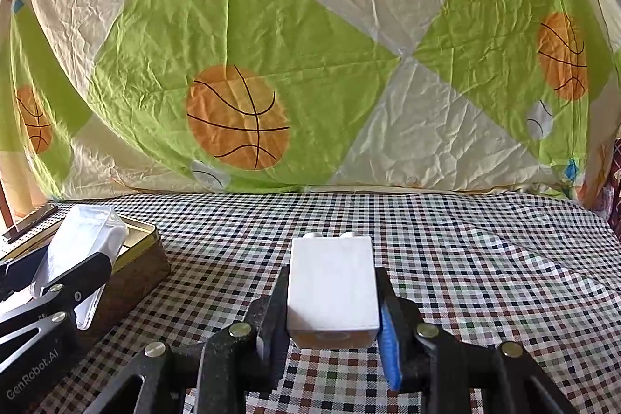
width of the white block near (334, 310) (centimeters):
3.1
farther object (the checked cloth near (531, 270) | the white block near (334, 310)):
checked cloth
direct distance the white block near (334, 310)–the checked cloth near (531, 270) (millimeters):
278
